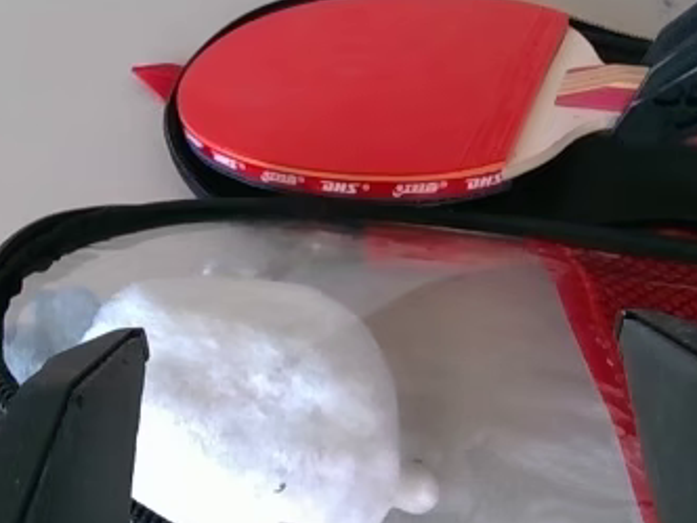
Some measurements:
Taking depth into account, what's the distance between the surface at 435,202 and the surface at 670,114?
Close to 8.3 centimetres.
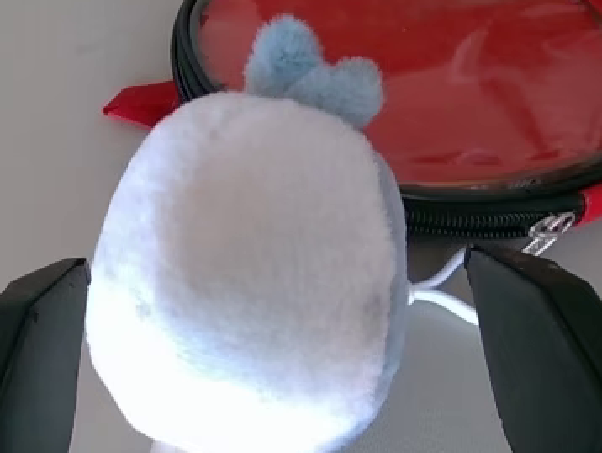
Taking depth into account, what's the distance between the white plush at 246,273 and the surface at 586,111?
Close to 16.8 centimetres.
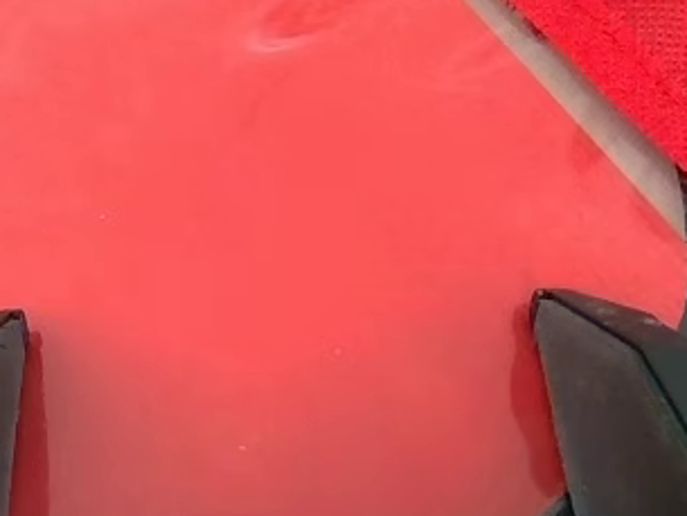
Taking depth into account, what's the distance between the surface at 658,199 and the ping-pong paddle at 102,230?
Close to 8.4 centimetres.
